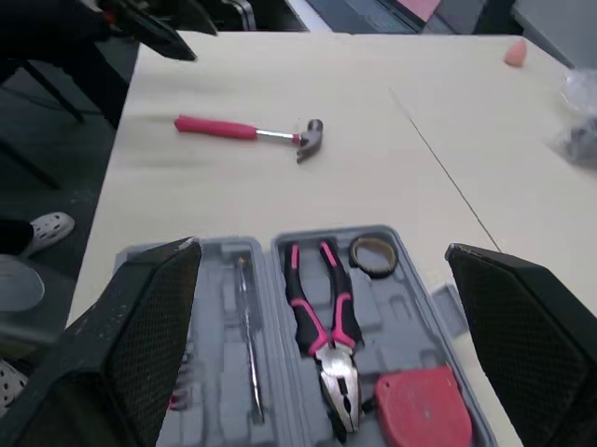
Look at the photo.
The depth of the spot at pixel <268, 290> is 291 mm.
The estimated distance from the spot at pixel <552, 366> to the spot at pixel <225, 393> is 214 mm.
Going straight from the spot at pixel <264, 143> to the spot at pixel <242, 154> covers 35 mm.
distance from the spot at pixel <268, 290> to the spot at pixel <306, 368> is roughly 68 mm
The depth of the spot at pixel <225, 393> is 237 mm.
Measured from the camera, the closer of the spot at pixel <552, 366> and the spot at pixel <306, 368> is the spot at pixel <552, 366>.
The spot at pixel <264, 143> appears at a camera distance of 462 mm.
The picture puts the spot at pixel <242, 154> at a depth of 446 mm.
